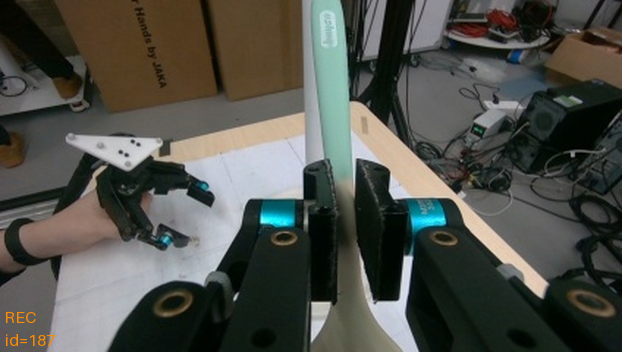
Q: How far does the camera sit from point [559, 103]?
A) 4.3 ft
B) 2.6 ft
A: A
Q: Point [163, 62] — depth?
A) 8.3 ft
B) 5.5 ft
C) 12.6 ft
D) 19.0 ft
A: B
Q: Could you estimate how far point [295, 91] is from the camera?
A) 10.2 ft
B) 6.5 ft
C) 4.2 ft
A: B
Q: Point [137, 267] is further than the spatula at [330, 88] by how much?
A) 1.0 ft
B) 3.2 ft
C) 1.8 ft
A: A
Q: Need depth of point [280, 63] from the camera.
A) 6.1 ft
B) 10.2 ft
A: A
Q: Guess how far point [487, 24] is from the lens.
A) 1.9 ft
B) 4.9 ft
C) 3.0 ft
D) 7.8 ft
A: D
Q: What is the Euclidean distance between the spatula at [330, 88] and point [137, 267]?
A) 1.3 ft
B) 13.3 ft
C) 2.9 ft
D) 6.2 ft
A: A
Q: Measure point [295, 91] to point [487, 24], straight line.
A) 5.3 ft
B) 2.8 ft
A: A
